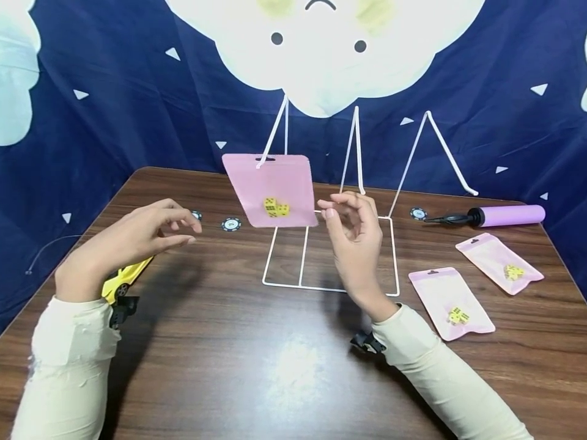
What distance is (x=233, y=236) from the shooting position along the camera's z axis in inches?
24.51

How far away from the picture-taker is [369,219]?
351 mm

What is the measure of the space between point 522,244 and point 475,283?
192 mm

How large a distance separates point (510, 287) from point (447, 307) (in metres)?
0.146

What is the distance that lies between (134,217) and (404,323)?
1.193 feet

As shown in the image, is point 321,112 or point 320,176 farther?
point 320,176

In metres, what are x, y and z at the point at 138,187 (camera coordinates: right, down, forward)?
(-0.357, -0.085, 0.713)

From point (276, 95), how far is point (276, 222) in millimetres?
286

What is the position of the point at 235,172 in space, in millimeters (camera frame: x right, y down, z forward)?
(-71, -66, 364)

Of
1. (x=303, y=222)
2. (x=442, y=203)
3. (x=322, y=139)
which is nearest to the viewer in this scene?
(x=303, y=222)

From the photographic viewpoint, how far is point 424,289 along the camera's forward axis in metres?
0.526

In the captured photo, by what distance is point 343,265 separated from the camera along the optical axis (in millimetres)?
352

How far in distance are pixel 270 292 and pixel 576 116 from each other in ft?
2.265

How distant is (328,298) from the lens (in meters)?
0.524

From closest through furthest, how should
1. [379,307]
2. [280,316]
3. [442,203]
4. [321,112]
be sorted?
[379,307] < [280,316] < [321,112] < [442,203]

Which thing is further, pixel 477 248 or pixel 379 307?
pixel 477 248

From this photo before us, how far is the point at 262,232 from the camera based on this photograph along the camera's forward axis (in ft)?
2.042

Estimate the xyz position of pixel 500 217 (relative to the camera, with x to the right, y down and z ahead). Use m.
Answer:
(0.467, -0.007, 0.602)

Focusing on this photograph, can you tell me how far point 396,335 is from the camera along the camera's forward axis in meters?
0.336

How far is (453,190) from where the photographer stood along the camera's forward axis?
2.234 ft

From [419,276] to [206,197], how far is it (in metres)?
0.505

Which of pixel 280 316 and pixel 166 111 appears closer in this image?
pixel 280 316

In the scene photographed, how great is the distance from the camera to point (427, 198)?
2.266ft
